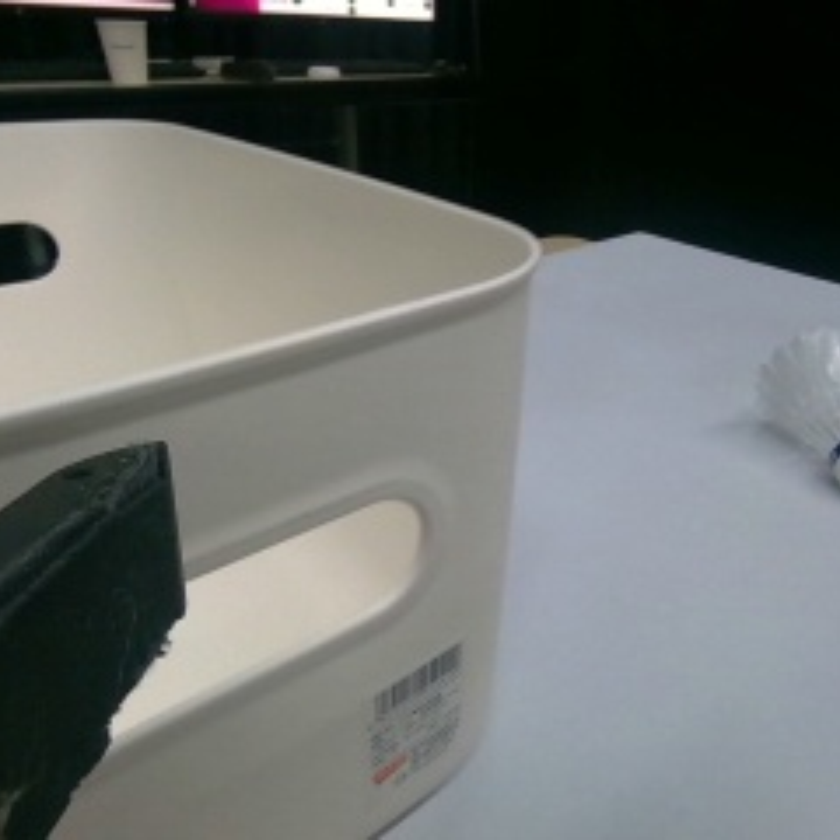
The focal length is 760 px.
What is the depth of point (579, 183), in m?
1.200
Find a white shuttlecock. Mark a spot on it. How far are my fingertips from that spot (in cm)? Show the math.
Where the fingertips would meet: at (547, 470), depth ≈ 11.4 cm
White shuttlecock: at (813, 386), depth ≈ 36.8 cm
Forward = object depth - fingertip depth = 36.8 - 11.4 = 25.4 cm
Right of the fingertips ≈ 15.1 cm
Down from the fingertips ≈ -2.4 cm
Straight-line distance = √(forward² + right² + down²) = √(25.4² + 15.1² + (-2.4)²) = 29.6 cm
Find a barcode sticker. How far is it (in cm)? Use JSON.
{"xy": [418, 708], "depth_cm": 17.7}
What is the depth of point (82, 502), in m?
0.070
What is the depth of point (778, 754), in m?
0.229
